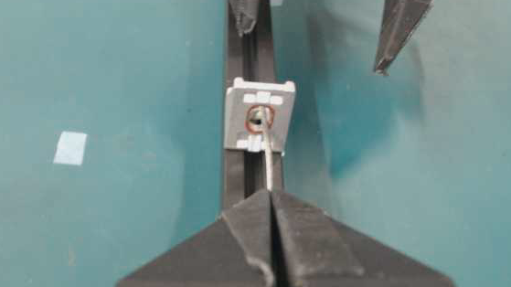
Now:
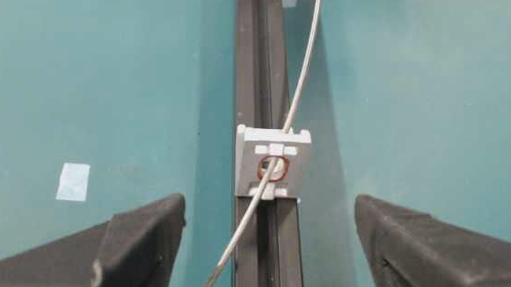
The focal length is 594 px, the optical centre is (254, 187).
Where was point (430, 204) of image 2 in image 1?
[406, 176]
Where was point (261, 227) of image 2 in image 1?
[248, 175]
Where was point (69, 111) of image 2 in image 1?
[66, 86]
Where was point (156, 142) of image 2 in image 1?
[149, 115]
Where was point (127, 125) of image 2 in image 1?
[122, 100]
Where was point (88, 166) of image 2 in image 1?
[85, 135]
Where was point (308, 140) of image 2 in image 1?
[292, 89]
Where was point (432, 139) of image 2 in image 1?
[409, 120]
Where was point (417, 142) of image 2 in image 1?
[395, 122]
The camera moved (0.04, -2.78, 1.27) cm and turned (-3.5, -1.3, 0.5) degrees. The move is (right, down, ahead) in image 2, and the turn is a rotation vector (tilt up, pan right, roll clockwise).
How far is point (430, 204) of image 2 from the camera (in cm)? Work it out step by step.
Same point in image 1: (406, 176)
Lens distortion: small
With the camera's turn undone = (406, 176) rotated by (3.5, 1.3, -0.5) degrees = (421, 138)
Parallax in y = 138 - 204 = -66 px
Pixels from centre = 138 - 187 = -49 px
Depth = (focal length × move down - pixels from centre × move ahead) / parallax = (594 × (-2.78) - (-49) × 1.27) / (-66) = (-1651.32 - (-62.23)) / (-66) = -1589.09 / (-66) = 24.1 cm
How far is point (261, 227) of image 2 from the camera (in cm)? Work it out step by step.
Same point in image 1: (248, 175)
Lens distortion: small
With the camera's turn undone = (248, 175) rotated by (3.5, 1.3, -0.5) degrees = (261, 139)
Parallax in y = 139 - 227 = -88 px
Pixels from centre = 139 - 187 = -48 px
Depth = (focal length × move down - pixels from centre × move ahead) / parallax = (594 × (-2.78) - (-48) × 1.27) / (-88) = (-1651.32 - (-60.96)) / (-88) = -1590.36 / (-88) = 18.1 cm
